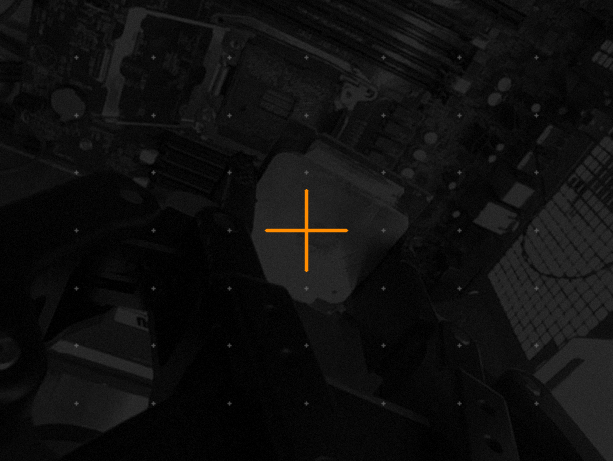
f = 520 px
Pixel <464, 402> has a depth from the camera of 8.8cm.
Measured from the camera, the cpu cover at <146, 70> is 30.0cm away.
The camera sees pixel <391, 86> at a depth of 30.9cm.
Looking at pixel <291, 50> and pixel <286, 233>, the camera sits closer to pixel <286, 233>.
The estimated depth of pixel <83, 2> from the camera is 28.0cm.
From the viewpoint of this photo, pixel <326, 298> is 15.3cm away.
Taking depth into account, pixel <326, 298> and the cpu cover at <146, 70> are 20.9cm apart.
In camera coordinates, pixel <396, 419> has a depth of 8.4cm.
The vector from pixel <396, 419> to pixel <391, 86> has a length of 25.5cm.
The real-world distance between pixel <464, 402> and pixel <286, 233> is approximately 7.2cm.
